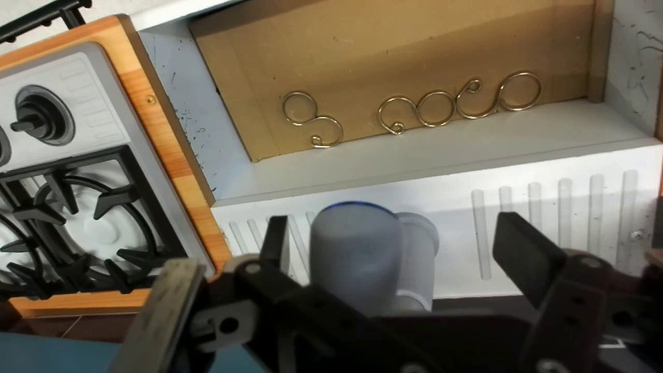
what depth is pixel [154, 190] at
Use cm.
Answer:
33.1 centimetres
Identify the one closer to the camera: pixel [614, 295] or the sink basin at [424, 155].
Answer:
pixel [614, 295]
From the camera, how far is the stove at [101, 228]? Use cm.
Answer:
35.1 centimetres
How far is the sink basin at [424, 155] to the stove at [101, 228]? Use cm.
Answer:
30.1 centimetres
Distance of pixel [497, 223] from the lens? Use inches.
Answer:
6.3 inches
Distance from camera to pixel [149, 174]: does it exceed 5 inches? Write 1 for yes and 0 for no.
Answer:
1
